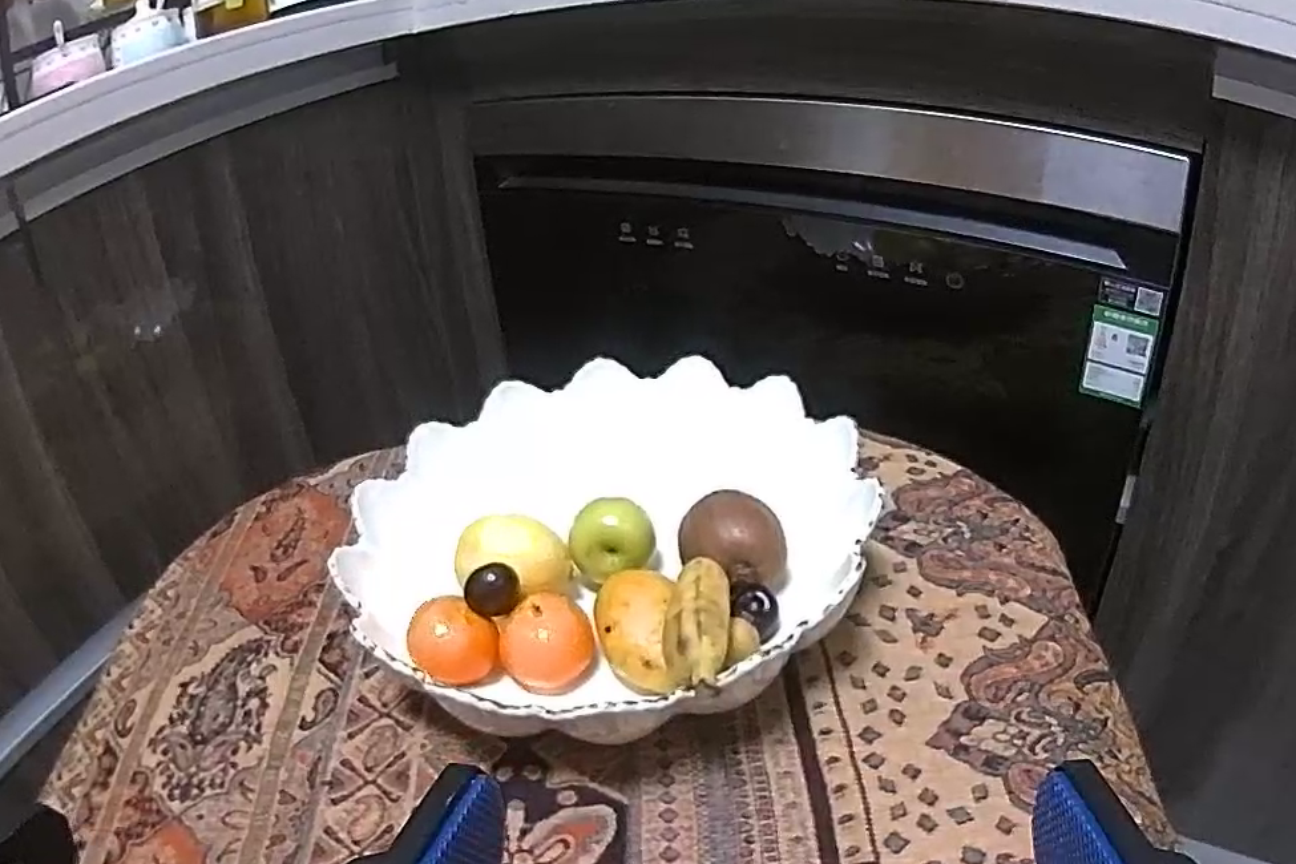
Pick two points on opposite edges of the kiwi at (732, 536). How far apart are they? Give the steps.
Actual size ≈ 5.5 cm
Endpoints: (679, 529), (784, 543)
Apparent size = √((784 - 679)² + (543 - 529)²) = 106 px
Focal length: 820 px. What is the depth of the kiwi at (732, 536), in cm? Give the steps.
Depth = focal length · actual size / apparent size = 820 · 5.5 / 106 = 42.5 cm
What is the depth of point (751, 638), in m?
0.376
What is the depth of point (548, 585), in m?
0.410
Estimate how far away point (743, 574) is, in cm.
40.7
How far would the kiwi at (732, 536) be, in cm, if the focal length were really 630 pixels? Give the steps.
Depth = focal length · actual size / apparent size = 630 · 5.5 / 106 = 32.7 cm
